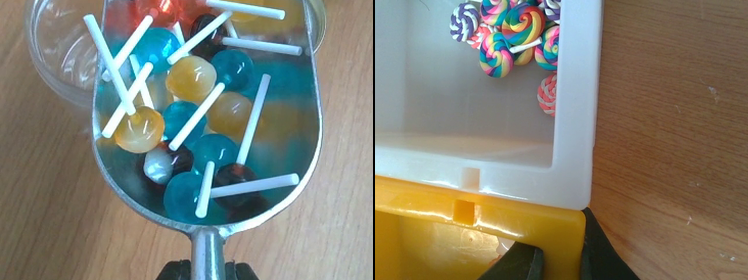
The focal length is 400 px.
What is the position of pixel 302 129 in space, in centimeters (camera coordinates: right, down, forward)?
(3.1, -0.3, 10.5)

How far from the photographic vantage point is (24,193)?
0.216 m

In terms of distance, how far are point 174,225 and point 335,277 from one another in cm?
15.6

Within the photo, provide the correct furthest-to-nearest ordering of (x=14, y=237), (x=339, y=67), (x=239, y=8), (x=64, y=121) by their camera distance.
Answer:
(x=339, y=67), (x=64, y=121), (x=14, y=237), (x=239, y=8)

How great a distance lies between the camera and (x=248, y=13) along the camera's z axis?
122mm

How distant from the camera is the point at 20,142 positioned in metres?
0.225

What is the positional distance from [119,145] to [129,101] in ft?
0.039

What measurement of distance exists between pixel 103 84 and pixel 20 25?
16.8 cm

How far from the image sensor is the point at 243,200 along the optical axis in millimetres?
100

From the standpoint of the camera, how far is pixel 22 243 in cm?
20.8

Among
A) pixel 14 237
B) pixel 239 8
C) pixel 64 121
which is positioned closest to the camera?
pixel 239 8

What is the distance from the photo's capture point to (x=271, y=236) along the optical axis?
0.218m

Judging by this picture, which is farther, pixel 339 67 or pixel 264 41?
pixel 339 67

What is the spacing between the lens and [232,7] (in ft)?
0.398

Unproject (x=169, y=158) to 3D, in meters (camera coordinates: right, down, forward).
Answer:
(-0.004, 0.005, 0.111)

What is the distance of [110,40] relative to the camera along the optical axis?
0.389ft

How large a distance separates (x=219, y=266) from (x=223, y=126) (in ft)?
0.157

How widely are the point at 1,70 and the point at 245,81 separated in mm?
174

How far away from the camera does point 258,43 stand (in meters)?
0.120

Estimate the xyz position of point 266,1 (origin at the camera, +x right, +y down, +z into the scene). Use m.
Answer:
(0.026, -0.044, 0.127)

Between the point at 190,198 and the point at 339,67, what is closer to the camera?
the point at 190,198

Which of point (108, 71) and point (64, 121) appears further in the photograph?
point (64, 121)

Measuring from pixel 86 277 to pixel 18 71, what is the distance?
0.409 ft
